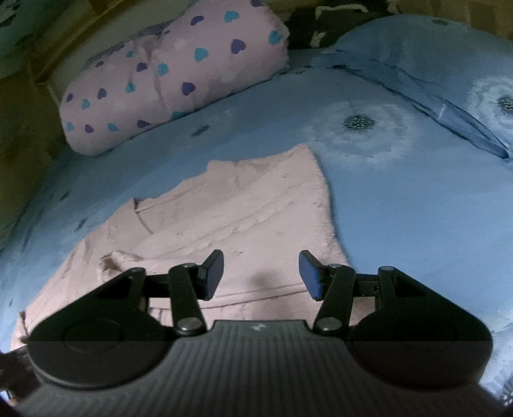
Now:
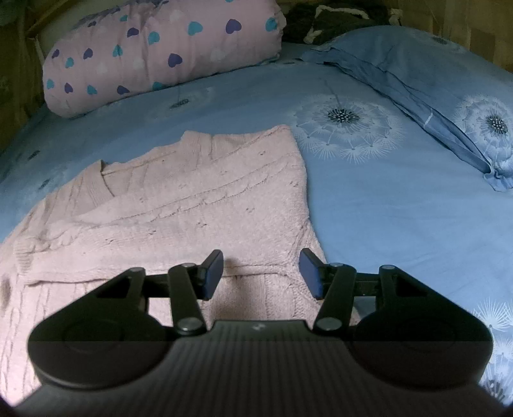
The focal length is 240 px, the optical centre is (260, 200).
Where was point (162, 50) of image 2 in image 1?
[174, 80]
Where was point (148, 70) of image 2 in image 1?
[164, 101]
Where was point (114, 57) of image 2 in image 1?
[128, 93]
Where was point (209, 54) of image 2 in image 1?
[221, 76]
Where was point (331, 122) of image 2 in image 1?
[347, 130]
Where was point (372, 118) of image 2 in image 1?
[387, 120]
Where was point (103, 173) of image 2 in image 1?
[137, 211]
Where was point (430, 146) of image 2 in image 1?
[447, 140]
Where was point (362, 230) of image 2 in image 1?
[387, 241]
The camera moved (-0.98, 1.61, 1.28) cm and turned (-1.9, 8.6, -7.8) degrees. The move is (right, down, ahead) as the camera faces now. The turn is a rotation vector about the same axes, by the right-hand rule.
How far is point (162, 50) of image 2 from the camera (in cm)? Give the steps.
Same point in image 1: (174, 80)
Lens distortion: too large to triangulate
Depth ≈ 52.4 cm
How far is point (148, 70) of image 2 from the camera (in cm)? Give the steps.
Same point in image 1: (164, 101)
Lens distortion: too large to triangulate
Depth ≈ 55.6 cm
